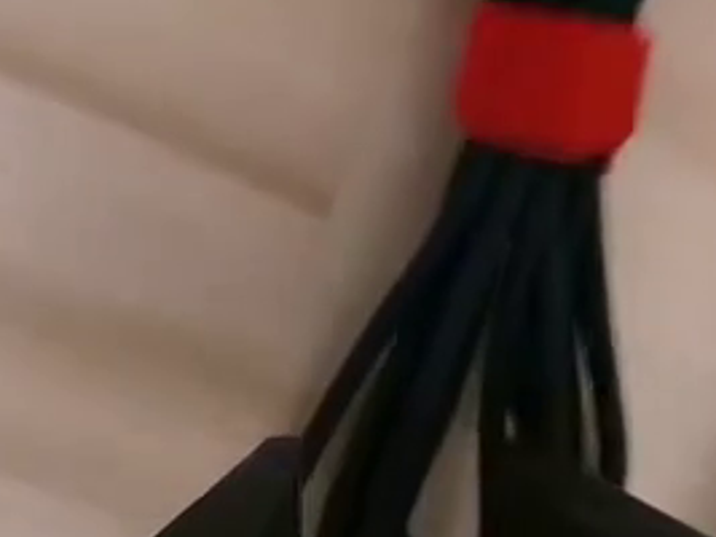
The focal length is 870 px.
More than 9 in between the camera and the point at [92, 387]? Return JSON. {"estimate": false}
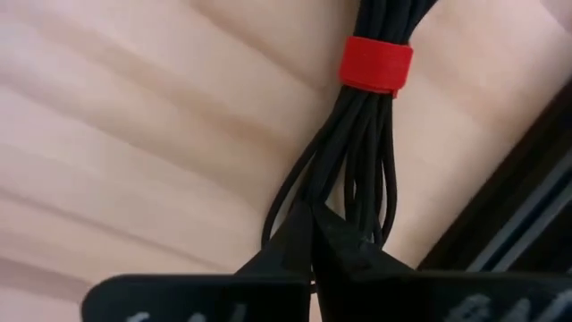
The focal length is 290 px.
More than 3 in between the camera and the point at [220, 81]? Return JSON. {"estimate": true}
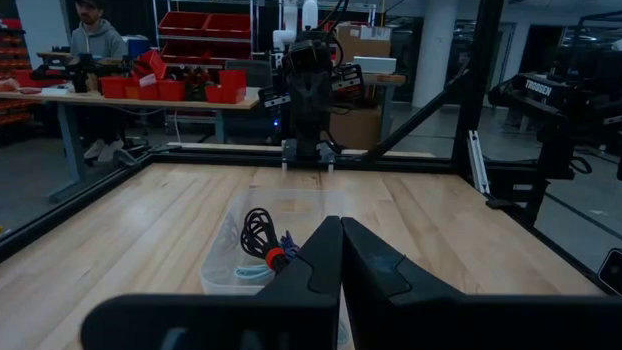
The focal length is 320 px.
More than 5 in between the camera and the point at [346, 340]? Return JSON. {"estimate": true}
